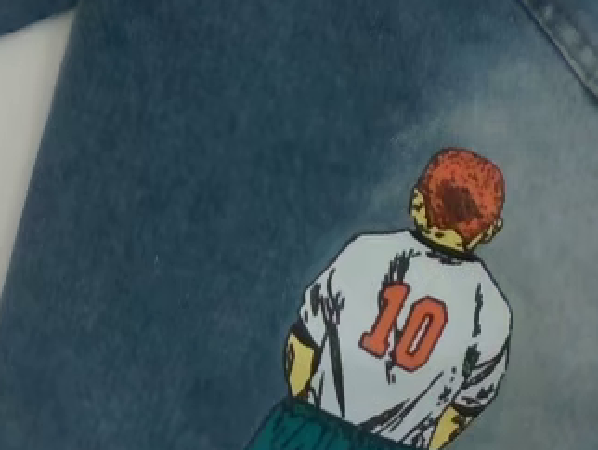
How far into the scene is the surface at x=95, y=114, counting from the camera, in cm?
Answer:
34.8 cm.
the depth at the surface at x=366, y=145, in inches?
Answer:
13.6 in.
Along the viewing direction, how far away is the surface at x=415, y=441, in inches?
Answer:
13.3 in.
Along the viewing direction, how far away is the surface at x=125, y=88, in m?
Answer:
0.348 m.
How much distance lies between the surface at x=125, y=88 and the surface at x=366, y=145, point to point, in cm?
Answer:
7.5 cm.
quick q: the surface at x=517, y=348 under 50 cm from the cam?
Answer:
Yes.
